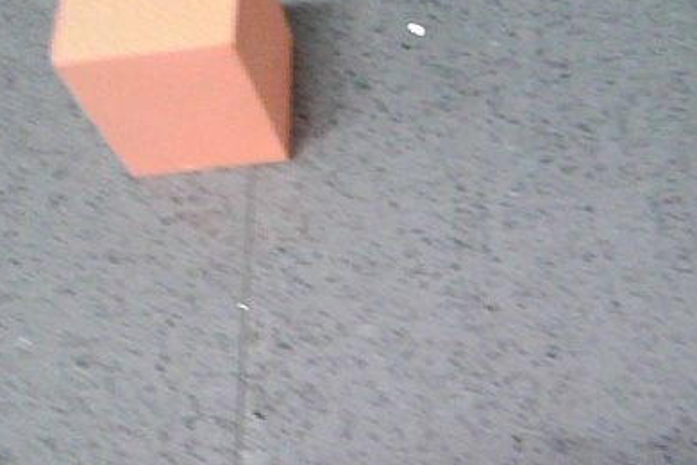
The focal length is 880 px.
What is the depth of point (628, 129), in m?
0.312
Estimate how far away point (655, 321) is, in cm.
28.0
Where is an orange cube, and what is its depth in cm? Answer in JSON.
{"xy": [170, 49], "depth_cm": 27.5}
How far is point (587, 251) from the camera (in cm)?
29.3
